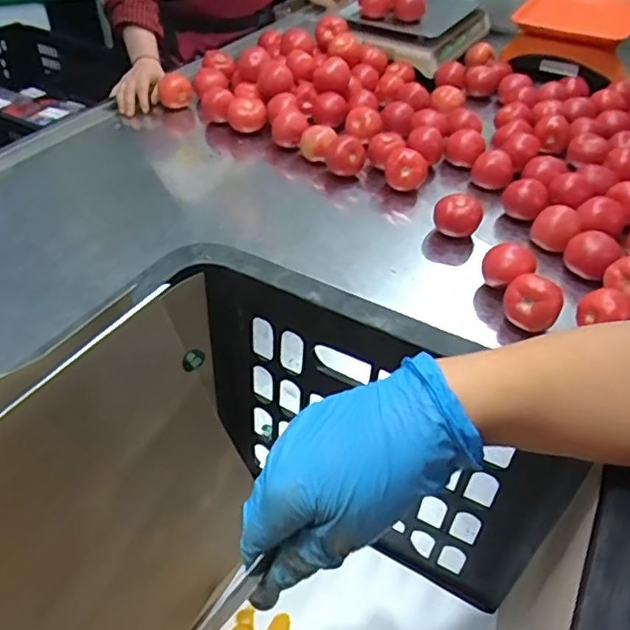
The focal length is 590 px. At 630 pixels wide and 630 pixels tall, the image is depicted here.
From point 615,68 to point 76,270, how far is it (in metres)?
1.030

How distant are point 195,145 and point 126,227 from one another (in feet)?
1.305

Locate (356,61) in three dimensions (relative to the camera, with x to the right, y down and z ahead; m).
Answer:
(0.081, -0.490, 1.142)

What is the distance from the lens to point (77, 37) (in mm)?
1912

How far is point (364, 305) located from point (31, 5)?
1949 millimetres

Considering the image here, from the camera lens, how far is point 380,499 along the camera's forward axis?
263 millimetres

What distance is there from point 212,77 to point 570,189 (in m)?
0.692

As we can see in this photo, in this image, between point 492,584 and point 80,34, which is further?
point 80,34

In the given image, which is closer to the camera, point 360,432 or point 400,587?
point 360,432

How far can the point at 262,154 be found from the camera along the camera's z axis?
42.35 inches

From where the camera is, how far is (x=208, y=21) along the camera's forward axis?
4.359 feet

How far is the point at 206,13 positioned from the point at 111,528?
1.242m

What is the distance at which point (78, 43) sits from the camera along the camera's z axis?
1.920m

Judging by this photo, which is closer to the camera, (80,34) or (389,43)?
(389,43)

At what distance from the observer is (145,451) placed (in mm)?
391

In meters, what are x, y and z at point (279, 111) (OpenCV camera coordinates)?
(-0.064, -0.363, 1.056)

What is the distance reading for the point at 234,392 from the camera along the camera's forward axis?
499 millimetres

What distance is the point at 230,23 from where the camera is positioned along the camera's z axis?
4.312ft

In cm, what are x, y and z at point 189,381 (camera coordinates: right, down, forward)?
(-8.2, 4.4, 38.9)

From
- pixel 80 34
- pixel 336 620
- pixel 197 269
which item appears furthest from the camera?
pixel 80 34

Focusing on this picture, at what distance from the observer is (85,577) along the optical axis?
37.2 centimetres

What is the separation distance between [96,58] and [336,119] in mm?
1269

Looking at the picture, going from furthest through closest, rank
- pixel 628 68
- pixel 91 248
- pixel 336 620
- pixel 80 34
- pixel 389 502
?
pixel 80 34 > pixel 628 68 > pixel 91 248 > pixel 336 620 > pixel 389 502
